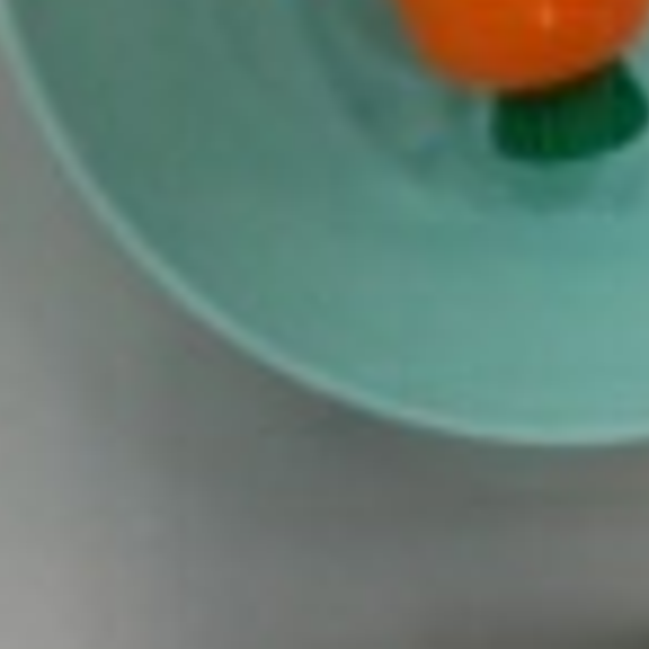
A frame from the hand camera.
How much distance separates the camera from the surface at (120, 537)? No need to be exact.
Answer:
The depth is 22 cm.
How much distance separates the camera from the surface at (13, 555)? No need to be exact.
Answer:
The depth is 22 cm.
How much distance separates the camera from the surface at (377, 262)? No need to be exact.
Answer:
The depth is 17 cm.
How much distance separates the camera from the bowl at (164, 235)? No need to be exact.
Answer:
The depth is 15 cm.
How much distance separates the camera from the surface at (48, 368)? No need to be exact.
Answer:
The depth is 21 cm.
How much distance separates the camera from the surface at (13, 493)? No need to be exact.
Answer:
The depth is 22 cm.
